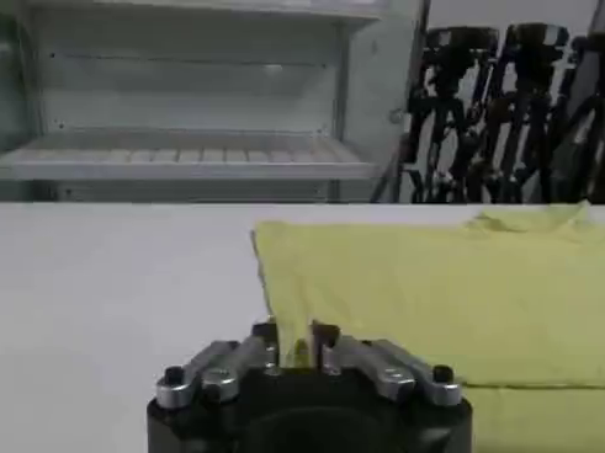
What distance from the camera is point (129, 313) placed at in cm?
29.5

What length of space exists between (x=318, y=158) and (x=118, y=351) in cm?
86.3

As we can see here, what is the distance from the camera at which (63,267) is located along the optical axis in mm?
345

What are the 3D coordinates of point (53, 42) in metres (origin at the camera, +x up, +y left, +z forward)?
(0.515, 0.695, 1.083)

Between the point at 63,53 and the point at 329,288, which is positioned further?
the point at 63,53

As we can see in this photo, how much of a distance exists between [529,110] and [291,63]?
0.706 meters

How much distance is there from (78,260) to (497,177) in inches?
47.26

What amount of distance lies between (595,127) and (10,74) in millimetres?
1688

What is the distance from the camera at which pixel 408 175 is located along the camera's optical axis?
127.6 centimetres

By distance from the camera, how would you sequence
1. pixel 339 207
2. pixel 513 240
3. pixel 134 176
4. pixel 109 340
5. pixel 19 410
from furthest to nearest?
pixel 134 176, pixel 339 207, pixel 513 240, pixel 109 340, pixel 19 410

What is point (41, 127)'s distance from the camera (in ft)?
3.725

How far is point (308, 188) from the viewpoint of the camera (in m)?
1.368

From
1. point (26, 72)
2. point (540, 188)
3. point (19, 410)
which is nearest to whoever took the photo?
point (19, 410)

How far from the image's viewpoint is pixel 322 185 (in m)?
1.349

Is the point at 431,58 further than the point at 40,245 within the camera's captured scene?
Yes

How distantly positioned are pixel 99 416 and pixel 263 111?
1162mm

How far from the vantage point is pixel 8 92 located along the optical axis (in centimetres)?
100.2

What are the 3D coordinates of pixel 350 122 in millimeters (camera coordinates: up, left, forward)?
(302, -137, 1202)

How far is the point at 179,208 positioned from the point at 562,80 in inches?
57.59

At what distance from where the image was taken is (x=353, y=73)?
47.00 inches

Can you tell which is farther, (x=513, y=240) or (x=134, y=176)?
(x=134, y=176)

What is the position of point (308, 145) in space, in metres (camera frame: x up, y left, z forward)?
(0.231, -0.015, 1.178)

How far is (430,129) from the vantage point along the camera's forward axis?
1.191 metres
